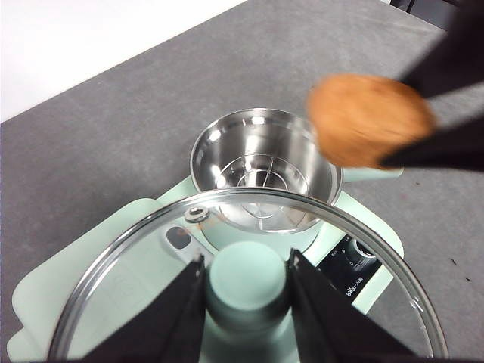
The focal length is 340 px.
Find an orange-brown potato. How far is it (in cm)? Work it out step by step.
Location: (365, 116)
Edge pixels: (371, 76), (371, 166)
Apparent span = 166 - 76 = 90 px
True span ~ 4.9 cm
Distance from the camera = focal length * true span / apparent span = 340 * 4.9 / 90 = 18.5 cm
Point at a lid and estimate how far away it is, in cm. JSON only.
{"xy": [364, 266], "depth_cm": 37.8}
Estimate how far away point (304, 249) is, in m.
0.386
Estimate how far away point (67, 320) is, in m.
0.146
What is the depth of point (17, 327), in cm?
37.6
